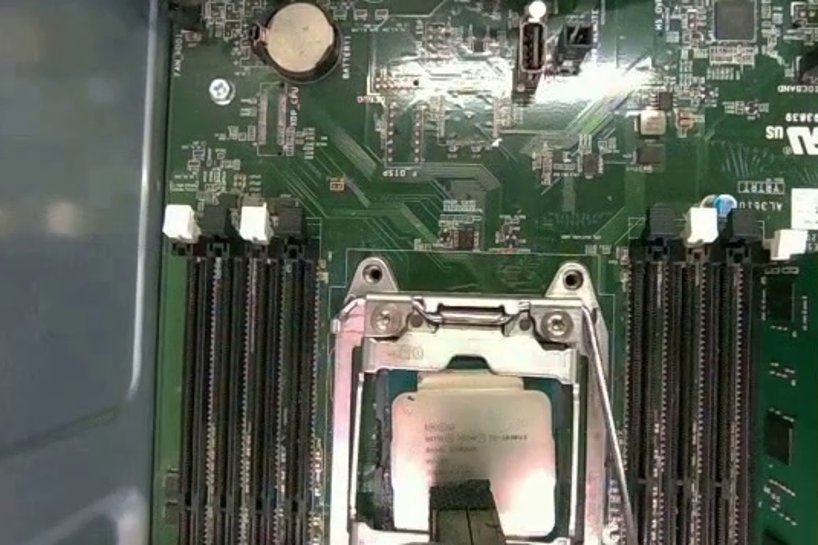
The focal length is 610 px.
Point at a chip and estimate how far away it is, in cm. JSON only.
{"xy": [734, 16], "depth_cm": 16.9}
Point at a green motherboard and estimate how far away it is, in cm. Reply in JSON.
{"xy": [514, 110], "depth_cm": 17.2}
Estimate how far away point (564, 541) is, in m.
0.163
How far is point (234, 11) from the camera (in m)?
0.178
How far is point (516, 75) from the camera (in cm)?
17.2
